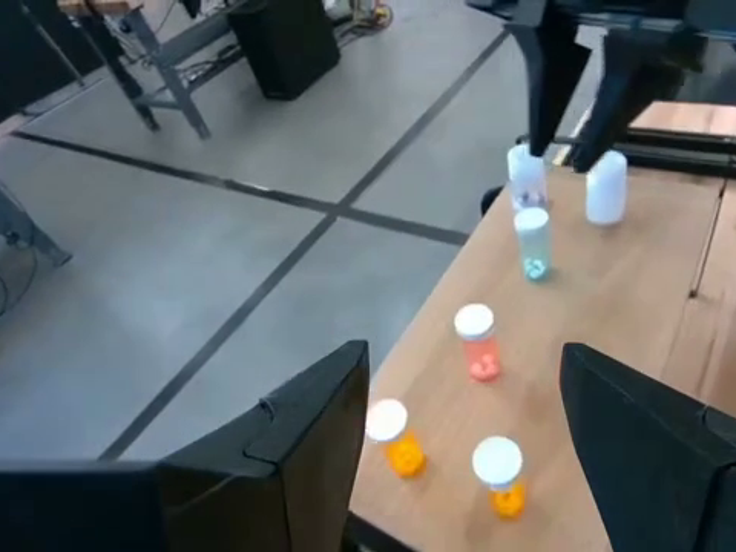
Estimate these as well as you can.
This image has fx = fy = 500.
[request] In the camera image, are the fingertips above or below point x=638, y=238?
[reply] below
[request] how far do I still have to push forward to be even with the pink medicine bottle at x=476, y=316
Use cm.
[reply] 20.9 cm
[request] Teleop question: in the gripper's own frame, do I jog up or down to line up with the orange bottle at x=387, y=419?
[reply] down
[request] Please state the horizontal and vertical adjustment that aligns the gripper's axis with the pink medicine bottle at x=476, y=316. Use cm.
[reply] right by 2.0 cm, then down by 8.2 cm
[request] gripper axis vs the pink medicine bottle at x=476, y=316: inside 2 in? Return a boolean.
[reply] false
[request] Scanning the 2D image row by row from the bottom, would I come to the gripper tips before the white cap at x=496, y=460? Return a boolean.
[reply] false
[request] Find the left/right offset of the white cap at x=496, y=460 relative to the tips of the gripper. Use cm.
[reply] right by 2.5 cm
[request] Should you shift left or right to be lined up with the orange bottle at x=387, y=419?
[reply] left
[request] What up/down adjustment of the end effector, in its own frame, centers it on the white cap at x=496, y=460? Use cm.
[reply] down by 12.5 cm
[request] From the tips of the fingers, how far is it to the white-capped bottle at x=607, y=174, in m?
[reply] 0.363 m
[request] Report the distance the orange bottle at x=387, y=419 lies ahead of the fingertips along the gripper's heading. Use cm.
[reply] 15.2 cm
